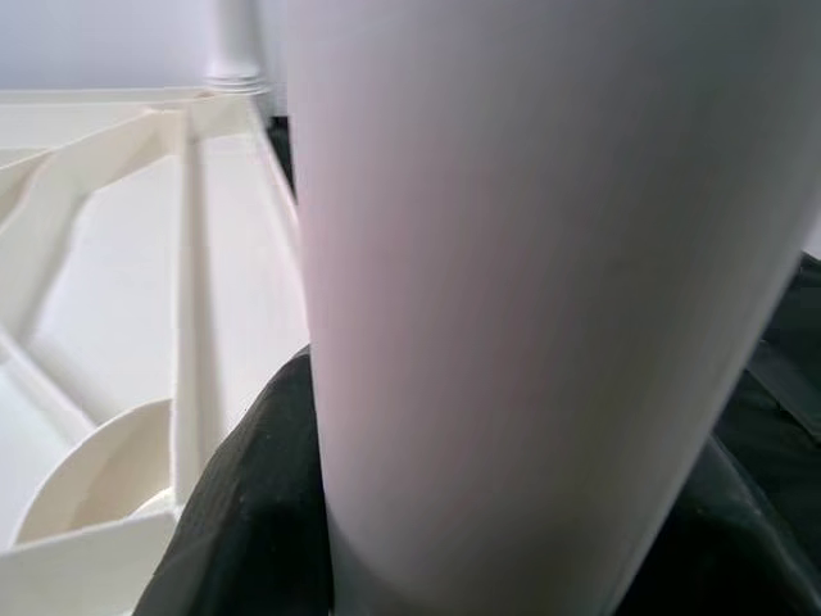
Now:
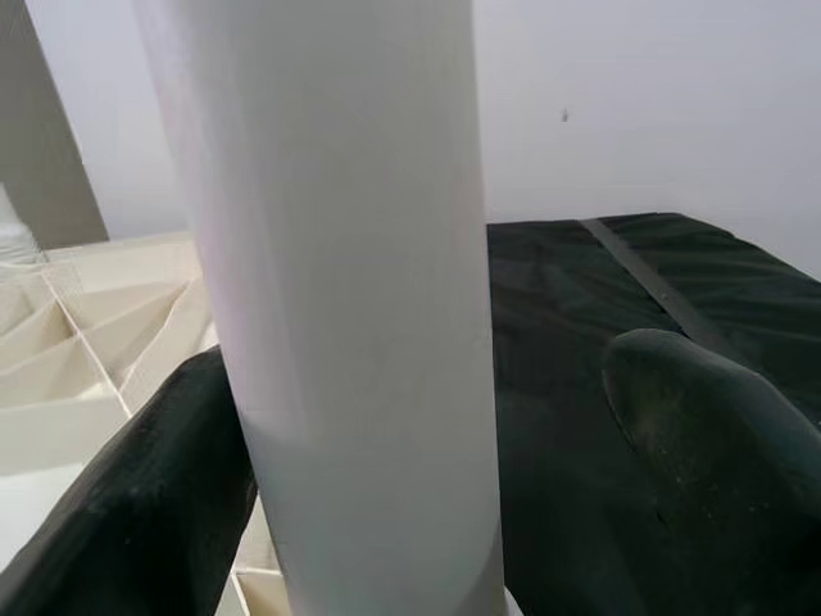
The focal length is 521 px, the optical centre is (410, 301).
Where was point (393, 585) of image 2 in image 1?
out of view
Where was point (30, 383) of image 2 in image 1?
out of view
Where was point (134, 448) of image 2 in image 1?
on the gripper
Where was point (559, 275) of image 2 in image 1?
hidden
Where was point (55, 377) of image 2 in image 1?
out of view
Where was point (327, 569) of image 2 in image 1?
out of view
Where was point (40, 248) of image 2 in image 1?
out of view
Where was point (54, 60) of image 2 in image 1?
out of view
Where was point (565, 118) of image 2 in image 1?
out of view
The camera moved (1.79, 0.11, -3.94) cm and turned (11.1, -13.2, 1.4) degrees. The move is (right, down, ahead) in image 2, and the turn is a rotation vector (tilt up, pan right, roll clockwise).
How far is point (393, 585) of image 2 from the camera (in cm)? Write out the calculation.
Match in image 1: out of view, so can't triangulate
Depth ≈ 7.3 cm
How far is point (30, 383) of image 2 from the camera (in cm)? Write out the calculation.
Match in image 1: out of view, so can't triangulate
Depth ≈ 29.4 cm
